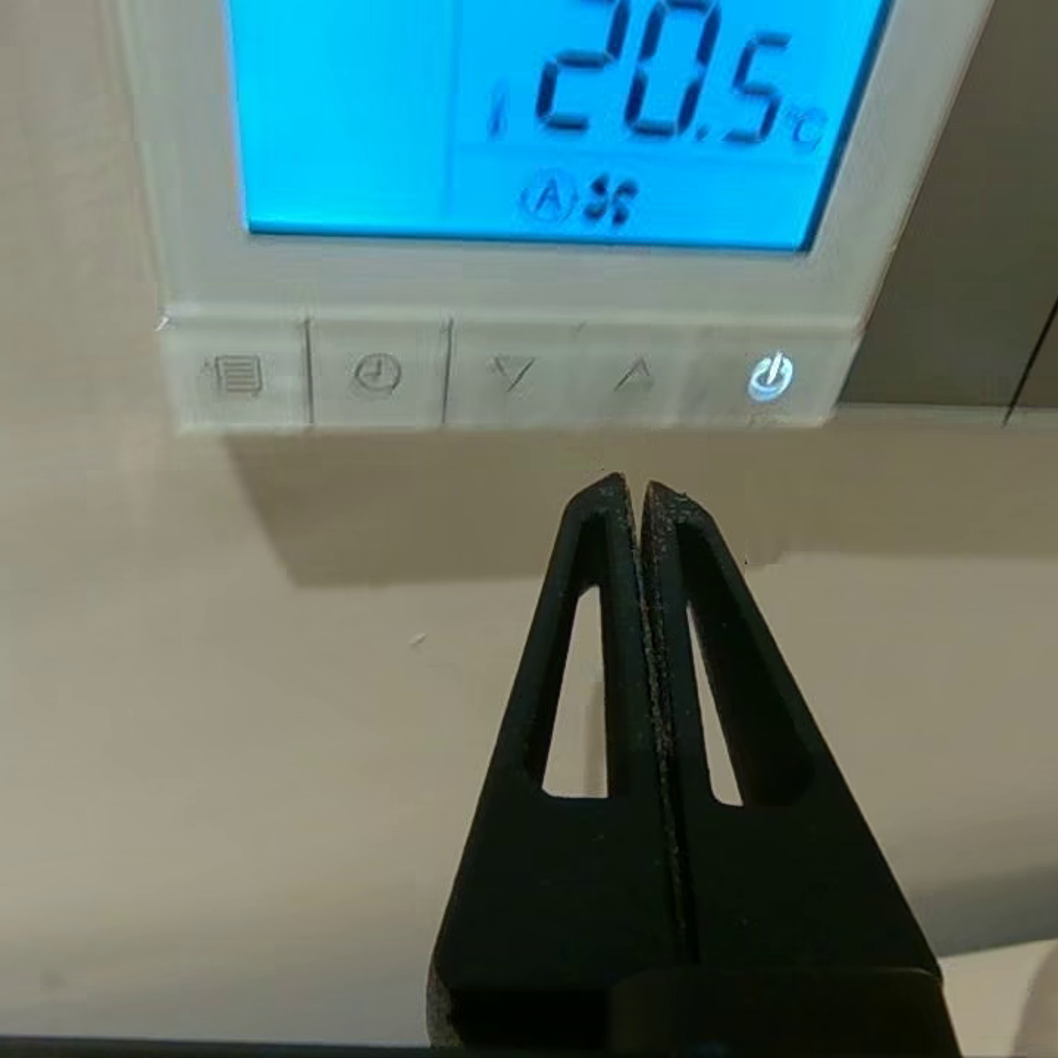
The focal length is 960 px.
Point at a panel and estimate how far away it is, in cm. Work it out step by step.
Pixel: (529, 285)
Edge pixels: (150, 216), (907, 216)
Apparent span = 907 − 150 = 757 px
Real span ≈ 8.4 cm
Distance from the camera = focal length × real span ÷ apparent span = 960 × 8.4 ÷ 757 = 10.7 cm
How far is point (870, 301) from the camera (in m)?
0.119
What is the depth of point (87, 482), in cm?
13.5
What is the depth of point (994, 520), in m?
0.179
